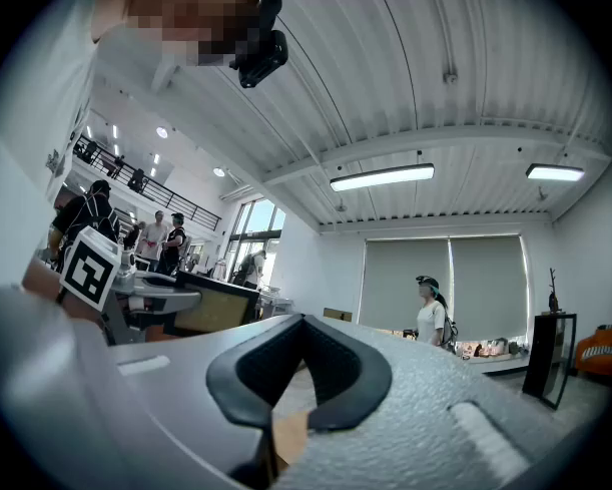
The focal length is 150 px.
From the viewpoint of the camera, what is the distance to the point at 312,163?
1643mm

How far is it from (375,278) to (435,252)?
126.8cm

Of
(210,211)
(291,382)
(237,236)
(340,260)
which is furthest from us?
(210,211)

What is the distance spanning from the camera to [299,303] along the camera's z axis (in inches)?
128.53

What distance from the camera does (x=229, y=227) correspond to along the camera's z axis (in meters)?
6.007

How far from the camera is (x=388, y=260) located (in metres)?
2.784

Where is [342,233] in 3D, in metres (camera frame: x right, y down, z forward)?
(0.813, -0.248, 3.356)

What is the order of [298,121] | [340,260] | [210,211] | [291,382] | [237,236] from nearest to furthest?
[298,121], [291,382], [340,260], [237,236], [210,211]

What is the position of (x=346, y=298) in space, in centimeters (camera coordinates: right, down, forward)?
(79.0, 104.7, 285.0)

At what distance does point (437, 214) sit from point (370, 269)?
65.09 inches

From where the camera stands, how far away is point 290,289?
11.486 feet

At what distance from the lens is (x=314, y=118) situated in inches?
49.64

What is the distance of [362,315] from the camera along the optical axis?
2.656 m

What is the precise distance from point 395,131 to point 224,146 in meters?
1.923

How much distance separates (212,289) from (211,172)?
322.32 inches

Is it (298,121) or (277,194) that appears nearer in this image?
(298,121)

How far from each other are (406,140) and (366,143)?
402mm

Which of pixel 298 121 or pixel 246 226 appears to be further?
pixel 246 226

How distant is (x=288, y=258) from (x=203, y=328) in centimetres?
366.2

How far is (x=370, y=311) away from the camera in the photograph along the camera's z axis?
2619 millimetres

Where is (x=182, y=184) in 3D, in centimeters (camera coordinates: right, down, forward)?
(-543.2, -264.3, 528.9)

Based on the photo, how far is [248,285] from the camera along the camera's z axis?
9.310 feet

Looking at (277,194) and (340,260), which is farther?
(340,260)
